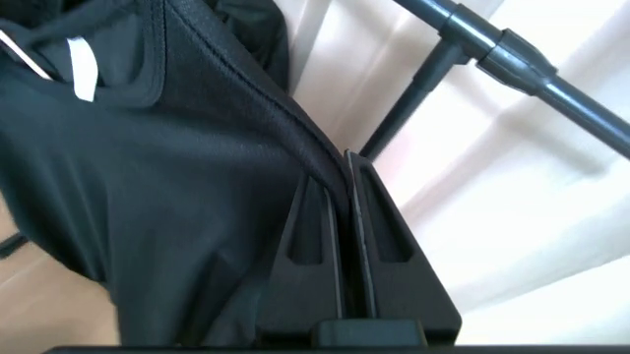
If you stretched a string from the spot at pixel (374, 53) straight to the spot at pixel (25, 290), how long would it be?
around 1211 millimetres
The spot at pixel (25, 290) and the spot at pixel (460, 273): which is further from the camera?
the spot at pixel (25, 290)
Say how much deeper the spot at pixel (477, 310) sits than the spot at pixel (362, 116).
around 127 millimetres
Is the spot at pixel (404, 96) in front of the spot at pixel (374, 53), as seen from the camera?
yes
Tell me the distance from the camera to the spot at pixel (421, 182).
around 618 millimetres
